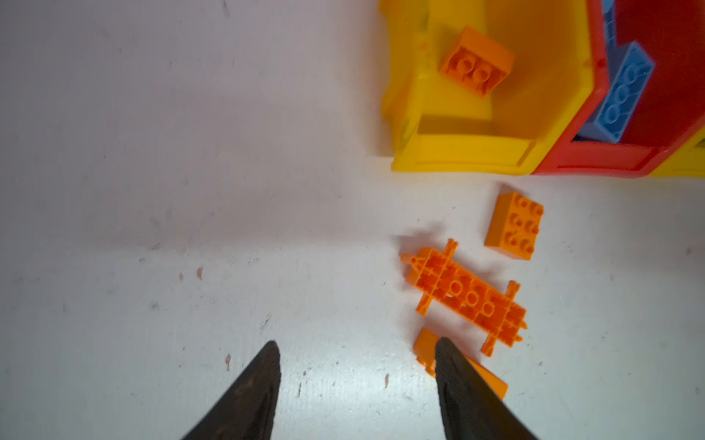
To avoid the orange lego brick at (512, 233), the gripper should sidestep left.
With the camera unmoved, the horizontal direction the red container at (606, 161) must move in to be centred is left.
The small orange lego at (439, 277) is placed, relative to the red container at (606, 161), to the left in this shot.
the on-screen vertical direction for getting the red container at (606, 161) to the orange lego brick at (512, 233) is down
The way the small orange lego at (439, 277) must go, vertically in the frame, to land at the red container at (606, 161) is up.
